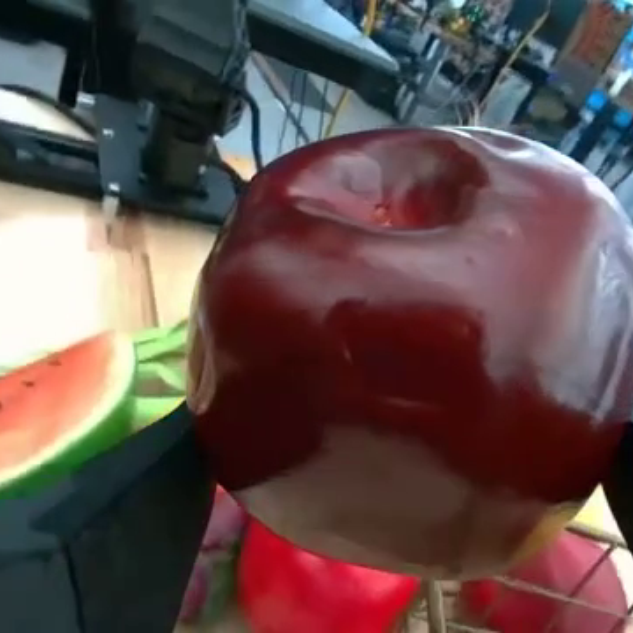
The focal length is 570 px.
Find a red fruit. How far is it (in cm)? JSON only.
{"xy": [424, 301], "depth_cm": 7.1}
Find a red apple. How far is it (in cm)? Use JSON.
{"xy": [510, 609], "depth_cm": 26.1}
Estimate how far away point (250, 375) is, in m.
0.078
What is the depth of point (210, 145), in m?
0.513
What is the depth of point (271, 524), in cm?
9.5
